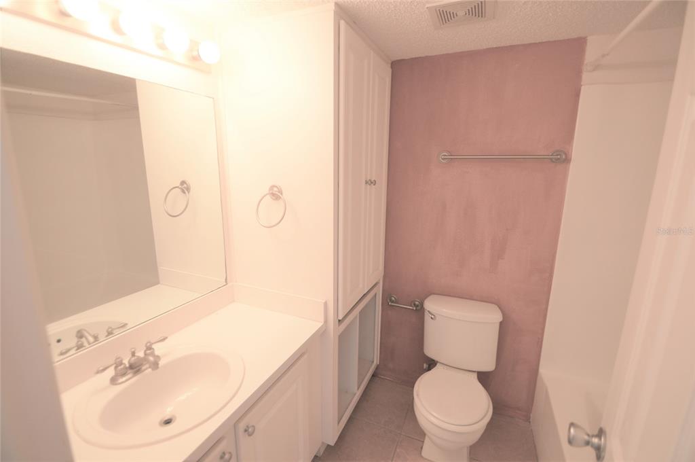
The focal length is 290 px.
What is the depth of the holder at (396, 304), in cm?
198.2
